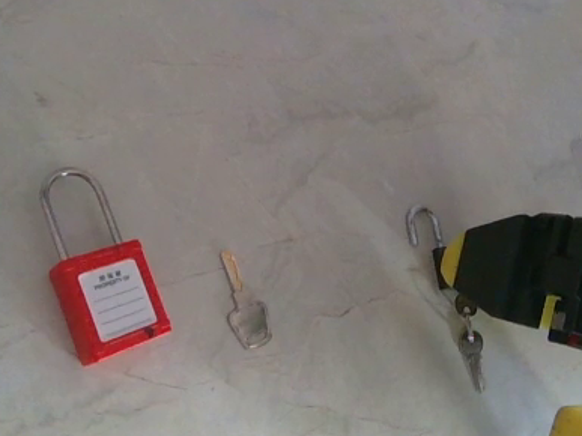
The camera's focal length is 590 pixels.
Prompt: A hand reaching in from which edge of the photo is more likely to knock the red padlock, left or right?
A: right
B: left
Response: B

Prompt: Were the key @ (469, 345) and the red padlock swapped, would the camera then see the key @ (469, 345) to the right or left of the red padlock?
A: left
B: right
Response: A

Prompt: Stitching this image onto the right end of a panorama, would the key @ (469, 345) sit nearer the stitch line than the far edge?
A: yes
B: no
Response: B

